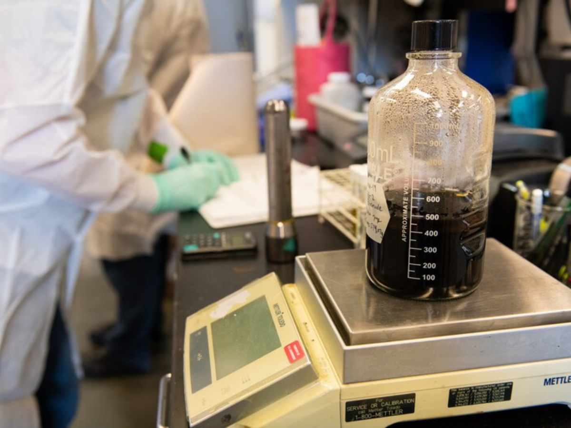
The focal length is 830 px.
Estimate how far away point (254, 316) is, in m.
0.786
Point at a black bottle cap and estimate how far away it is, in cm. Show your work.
Pixel: (434, 34)
Endpoints: (412, 37), (457, 32)
Size in pixels = √((457 − 412)² + (37 − 32)²) = 45 px
Real size ≈ 3.9 cm
Depth = focal length × real size ÷ size in pixels = 830 × 3.9 ÷ 45 = 71.9 cm
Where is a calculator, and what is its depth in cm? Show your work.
Pixel: (219, 245)
Endpoints: (182, 248), (256, 242)
Size in pixels = √((256 − 182)² + (248 − 242)²) = 74 px
Real size ≈ 9.4 cm
Depth = focal length × real size ÷ size in pixels = 830 × 9.4 ÷ 74 = 105.4 cm
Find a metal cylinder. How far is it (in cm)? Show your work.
Pixel: (279, 184)
Endpoints: (276, 100), (282, 262)
Size in pixels = √((282 − 276)² + (262 − 100)²) = 162 px
Real size ≈ 19.2 cm
Depth = focal length × real size ÷ size in pixels = 830 × 19.2 ÷ 162 = 98.4 cm
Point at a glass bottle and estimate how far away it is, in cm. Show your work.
Pixel: (430, 173)
Endpoints: (423, 298), (439, 20)
Size in pixels = √((439 − 423)² + (298 − 20)²) = 278 px
Real size ≈ 25.1 cm
Depth = focal length × real size ÷ size in pixels = 830 × 25.1 ÷ 278 = 74.9 cm
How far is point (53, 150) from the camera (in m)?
1.090
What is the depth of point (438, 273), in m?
0.742
